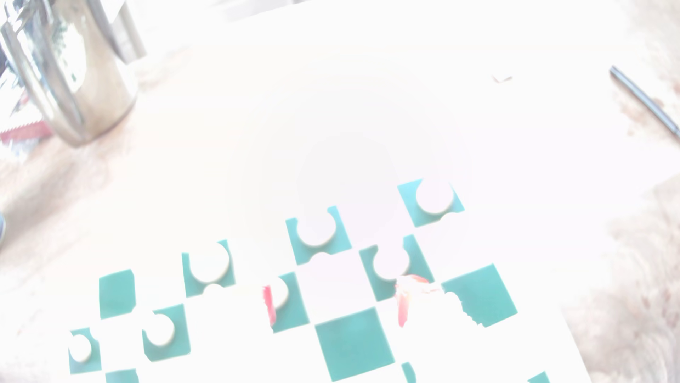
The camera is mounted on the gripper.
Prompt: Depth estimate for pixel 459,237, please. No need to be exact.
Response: 10 in

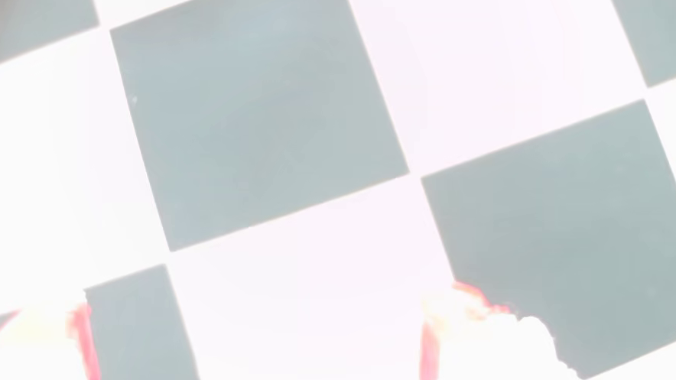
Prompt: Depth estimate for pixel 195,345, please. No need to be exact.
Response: 5 in

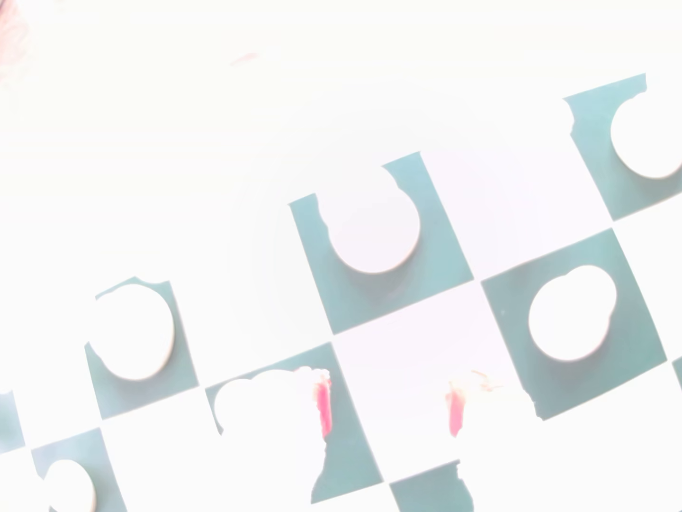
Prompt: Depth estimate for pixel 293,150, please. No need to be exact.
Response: 6 in

